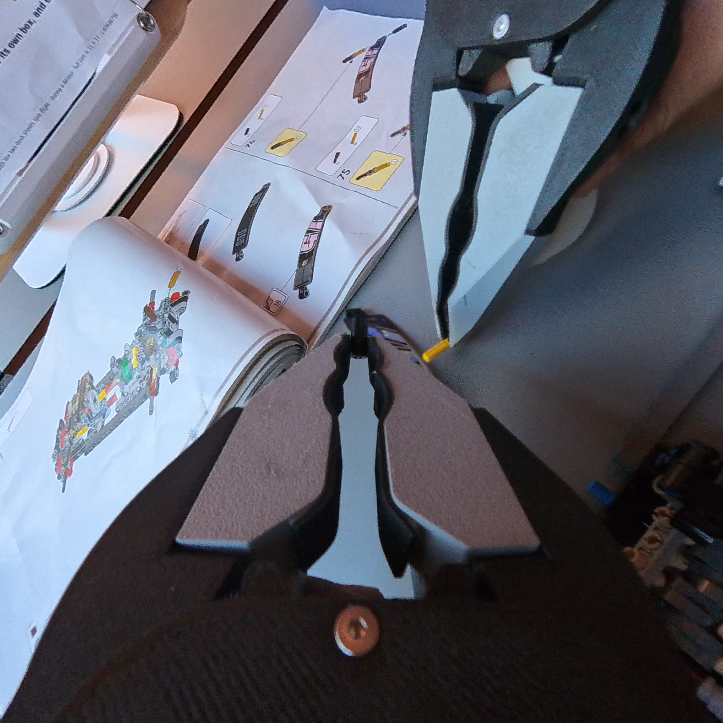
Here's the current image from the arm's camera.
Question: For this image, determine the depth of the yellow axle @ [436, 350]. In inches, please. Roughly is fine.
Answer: 7

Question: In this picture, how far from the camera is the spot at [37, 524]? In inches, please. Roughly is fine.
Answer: 9

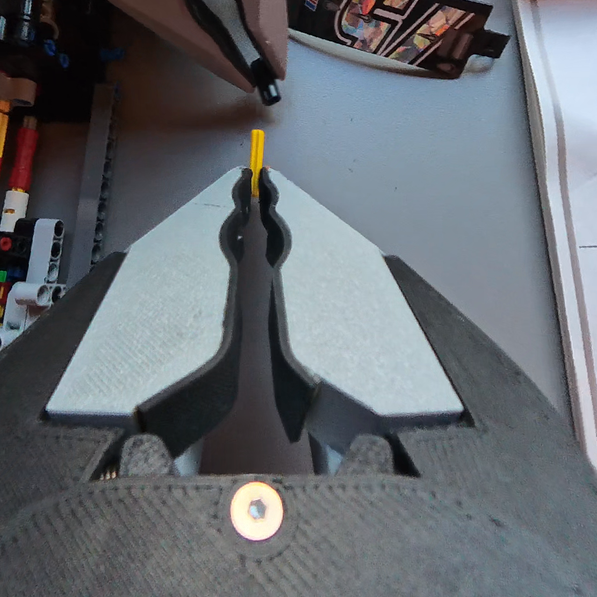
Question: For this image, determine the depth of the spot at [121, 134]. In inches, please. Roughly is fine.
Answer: 6

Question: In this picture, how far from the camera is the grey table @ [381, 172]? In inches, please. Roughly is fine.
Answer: 6

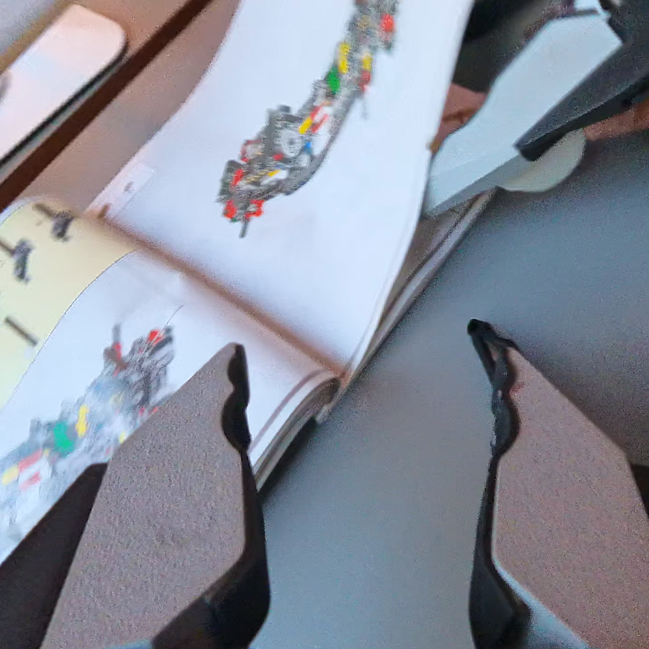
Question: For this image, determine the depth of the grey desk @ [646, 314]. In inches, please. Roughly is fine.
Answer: 8

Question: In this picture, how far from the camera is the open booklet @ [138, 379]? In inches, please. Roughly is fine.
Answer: 8

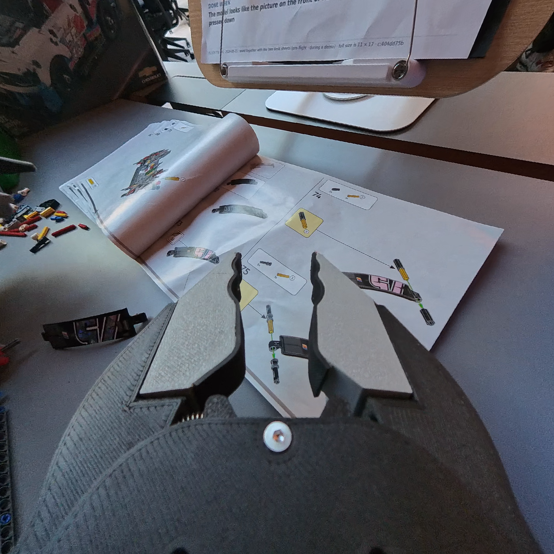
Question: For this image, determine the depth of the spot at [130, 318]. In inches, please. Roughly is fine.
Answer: 8

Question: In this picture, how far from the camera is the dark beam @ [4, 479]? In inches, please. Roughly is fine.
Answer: 6

